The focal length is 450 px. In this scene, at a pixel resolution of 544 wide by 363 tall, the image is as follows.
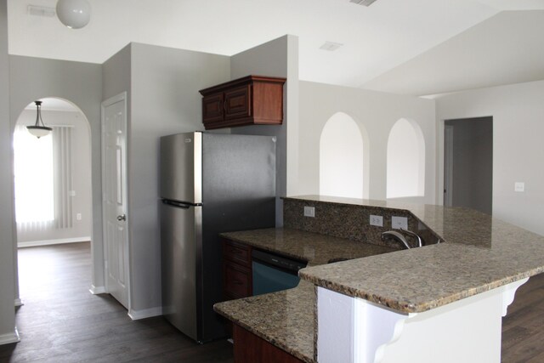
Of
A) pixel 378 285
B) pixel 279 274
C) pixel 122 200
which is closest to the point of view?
pixel 378 285

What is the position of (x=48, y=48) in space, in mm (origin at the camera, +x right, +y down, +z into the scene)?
(-2659, -1580, 5418)

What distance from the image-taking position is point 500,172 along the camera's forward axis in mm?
6273

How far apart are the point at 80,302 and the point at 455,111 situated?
5697mm

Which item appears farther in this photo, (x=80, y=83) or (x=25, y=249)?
(x=25, y=249)

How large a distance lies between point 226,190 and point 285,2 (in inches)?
116

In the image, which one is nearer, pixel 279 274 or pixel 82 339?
pixel 279 274

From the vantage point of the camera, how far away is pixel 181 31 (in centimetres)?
566

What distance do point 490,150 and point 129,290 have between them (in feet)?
21.5

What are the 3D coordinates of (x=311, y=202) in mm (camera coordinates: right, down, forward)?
(307, 165, 3537)

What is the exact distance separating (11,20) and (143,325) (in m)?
3.48

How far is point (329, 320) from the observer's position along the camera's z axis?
3.62 feet

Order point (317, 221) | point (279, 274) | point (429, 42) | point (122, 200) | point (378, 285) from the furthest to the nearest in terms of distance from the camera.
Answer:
point (429, 42), point (122, 200), point (317, 221), point (279, 274), point (378, 285)

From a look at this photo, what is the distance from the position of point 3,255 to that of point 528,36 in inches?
262

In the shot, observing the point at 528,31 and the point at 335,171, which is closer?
the point at 528,31

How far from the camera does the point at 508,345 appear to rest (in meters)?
3.42

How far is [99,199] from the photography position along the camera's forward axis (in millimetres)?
4934

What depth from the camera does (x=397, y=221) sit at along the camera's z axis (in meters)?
2.86

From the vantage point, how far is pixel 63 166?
26.2 ft

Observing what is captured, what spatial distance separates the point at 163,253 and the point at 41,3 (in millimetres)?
2852

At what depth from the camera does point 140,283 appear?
409 cm

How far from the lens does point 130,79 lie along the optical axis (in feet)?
13.1

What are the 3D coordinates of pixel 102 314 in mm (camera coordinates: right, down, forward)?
(-1568, 1234, 4203)
